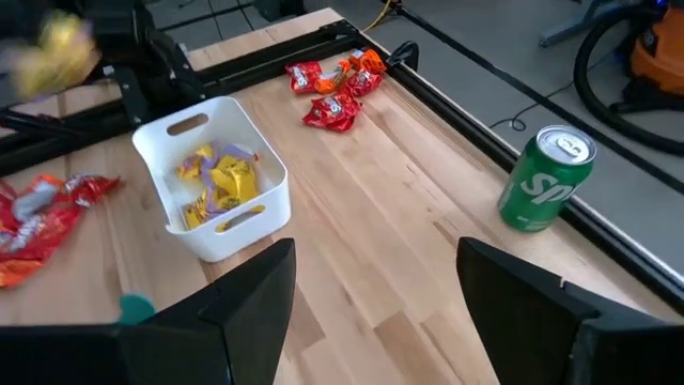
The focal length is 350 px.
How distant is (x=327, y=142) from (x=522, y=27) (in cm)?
248.1

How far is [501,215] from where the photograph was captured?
42.8cm

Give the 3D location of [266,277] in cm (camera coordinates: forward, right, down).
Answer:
(7.8, -1.8, 1.9)

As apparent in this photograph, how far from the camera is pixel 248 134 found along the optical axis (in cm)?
47.2

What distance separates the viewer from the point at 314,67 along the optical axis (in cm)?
63.1

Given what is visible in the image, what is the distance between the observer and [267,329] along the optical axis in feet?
0.261

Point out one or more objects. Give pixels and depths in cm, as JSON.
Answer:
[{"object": "white bin", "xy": [214, 175], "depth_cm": 43.1}]

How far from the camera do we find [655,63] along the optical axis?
1735 mm

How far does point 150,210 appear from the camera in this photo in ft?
1.517

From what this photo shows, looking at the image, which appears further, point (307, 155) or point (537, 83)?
point (537, 83)

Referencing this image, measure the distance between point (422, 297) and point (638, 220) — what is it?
5.008ft

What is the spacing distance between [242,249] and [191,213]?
0.086 metres

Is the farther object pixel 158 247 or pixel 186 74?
pixel 186 74

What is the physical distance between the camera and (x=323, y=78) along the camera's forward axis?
1.963 ft

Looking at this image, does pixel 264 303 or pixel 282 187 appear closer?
pixel 264 303

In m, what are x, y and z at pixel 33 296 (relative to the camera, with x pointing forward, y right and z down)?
(0.391, -0.359, 0.119)

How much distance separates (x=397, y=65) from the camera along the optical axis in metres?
0.618

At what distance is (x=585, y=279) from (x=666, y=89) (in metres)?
2.029
